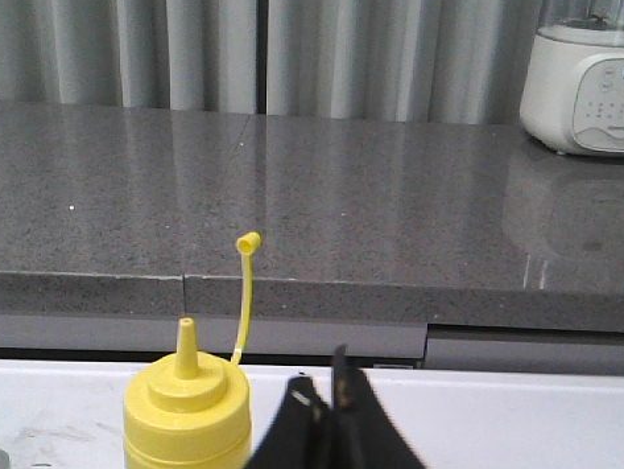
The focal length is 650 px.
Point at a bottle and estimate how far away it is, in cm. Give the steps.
Location: (186, 402)
Edges: (126, 398), (248, 404)
Apparent size = sqrt((248 - 126)^2 + (404 - 398)^2) = 122 px
Real size ≈ 5.8 cm
Distance from the camera = focal length * real size / apparent size = 650 * 5.8 / 122 = 30.9 cm
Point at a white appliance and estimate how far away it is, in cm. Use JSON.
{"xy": [620, 3], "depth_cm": 93.5}
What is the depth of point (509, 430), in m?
0.552
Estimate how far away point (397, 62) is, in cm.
109.8
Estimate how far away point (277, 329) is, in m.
0.612
